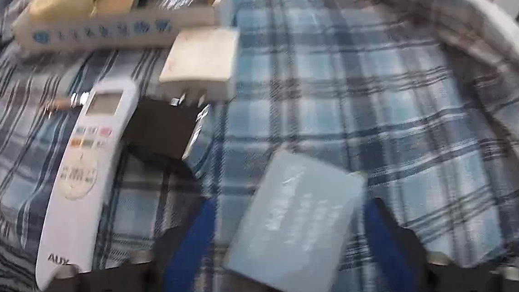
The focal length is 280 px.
[request] How much jaw opening does the small grey box near [288, 241] require? Tell me briefly.
[reply] Around 0.045 meters, I'd say.
[request] What's the depth to the small grey box near [288, 241]? Tell me briefly.
[reply] 0.113 meters from the camera.
[request] Please give distance of the blue checked cloth near [367, 67] from the small grey box near [288, 241]. Tell me briefly.
[reply] ~0.139 meters
